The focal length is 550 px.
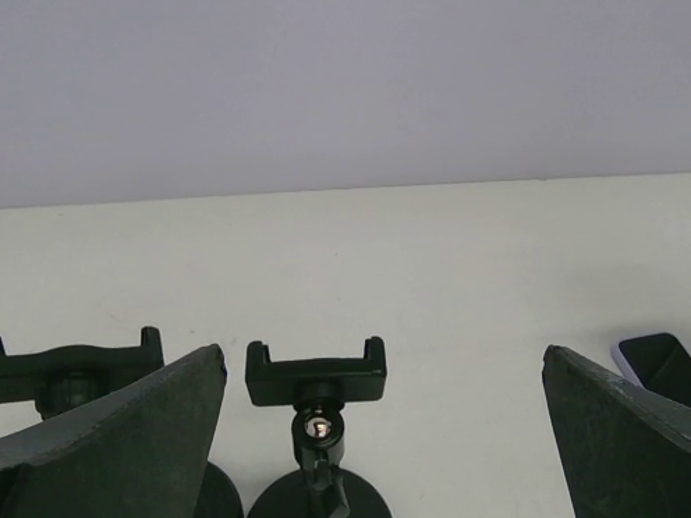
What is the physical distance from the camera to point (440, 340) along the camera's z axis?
53.3 cm

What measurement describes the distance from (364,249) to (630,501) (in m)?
0.536

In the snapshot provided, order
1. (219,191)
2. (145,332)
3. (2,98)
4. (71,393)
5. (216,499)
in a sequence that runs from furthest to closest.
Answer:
(219,191), (2,98), (216,499), (145,332), (71,393)

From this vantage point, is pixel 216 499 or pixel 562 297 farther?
pixel 562 297

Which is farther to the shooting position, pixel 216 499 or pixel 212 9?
pixel 212 9

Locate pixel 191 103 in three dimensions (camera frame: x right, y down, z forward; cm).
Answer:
(-16.0, -16.2, 59.8)

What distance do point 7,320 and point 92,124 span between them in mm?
216

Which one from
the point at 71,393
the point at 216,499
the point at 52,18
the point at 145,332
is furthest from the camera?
the point at 52,18

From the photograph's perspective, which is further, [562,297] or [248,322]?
[562,297]

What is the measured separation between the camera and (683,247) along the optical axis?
0.646m

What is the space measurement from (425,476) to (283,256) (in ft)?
0.934

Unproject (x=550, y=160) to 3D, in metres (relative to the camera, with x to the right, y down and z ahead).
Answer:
(0.277, -0.132, 0.724)

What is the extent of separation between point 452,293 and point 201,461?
1.547ft

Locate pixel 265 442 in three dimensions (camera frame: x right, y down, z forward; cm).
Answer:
(-6.7, 15.3, 45.3)

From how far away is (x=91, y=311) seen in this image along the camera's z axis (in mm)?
549

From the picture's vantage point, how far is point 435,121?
0.657m

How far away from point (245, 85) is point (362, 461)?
396mm

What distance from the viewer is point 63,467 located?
0.255 ft

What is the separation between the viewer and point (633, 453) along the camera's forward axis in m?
0.089

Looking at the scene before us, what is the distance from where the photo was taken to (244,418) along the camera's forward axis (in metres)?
0.469

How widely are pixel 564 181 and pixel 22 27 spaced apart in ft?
2.069

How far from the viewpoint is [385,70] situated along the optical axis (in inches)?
23.69

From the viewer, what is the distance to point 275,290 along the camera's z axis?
0.575 meters
